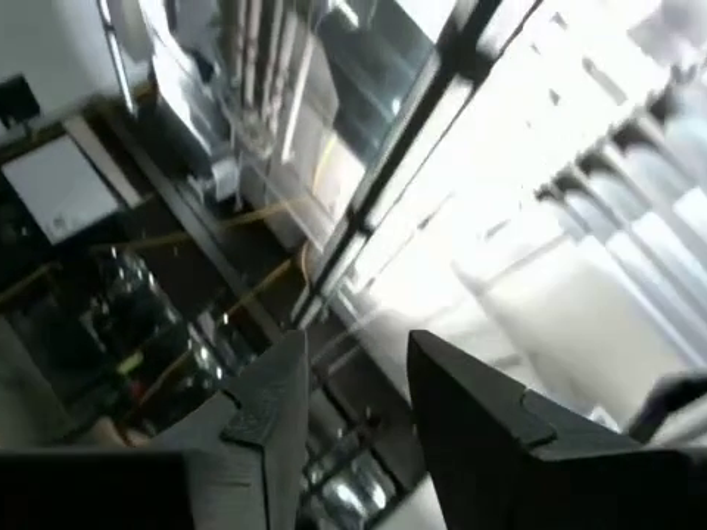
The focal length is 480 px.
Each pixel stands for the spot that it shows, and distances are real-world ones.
distance from the spot at pixel (x=477, y=314) to the spot at pixel (x=21, y=178) is roughly four hundred twenty-four centimetres
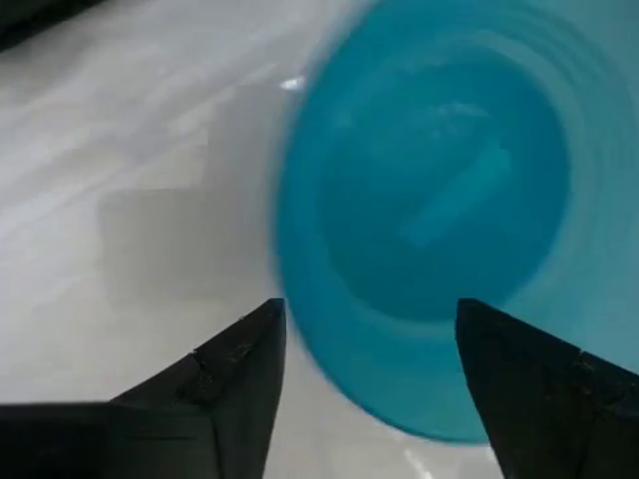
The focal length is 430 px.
distance from the spot at pixel (x=539, y=99) to the spot at pixel (x=481, y=159) is roughly three centimetres
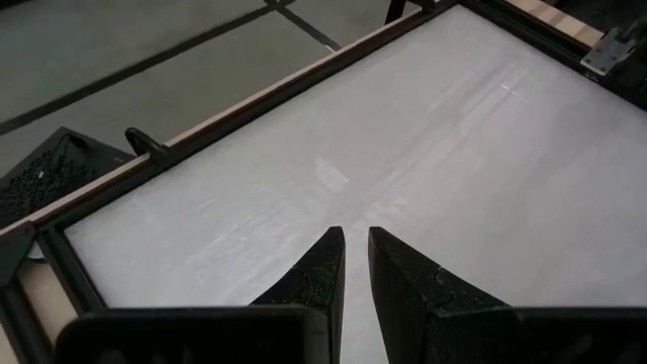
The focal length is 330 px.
distance from the spot at pixel (x=126, y=146) to the spot at pixel (x=379, y=86) is roughly one hundred forty-one centimetres
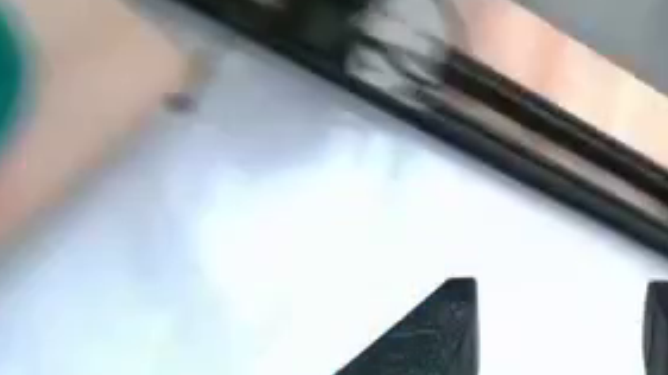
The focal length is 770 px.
distance from the spot at pixel (x=391, y=79) to the spot at pixel (x=129, y=226) is roughly twenty-one centimetres
